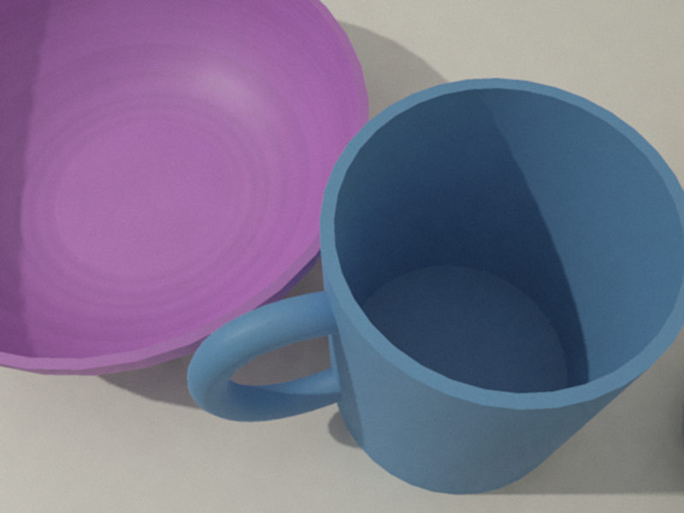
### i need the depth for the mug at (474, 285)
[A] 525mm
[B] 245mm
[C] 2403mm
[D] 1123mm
[B] 245mm

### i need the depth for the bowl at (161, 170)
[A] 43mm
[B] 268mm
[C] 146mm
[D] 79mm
[B] 268mm

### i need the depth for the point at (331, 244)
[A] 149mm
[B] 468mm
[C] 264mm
[A] 149mm

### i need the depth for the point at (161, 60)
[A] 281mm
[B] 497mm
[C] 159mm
[A] 281mm

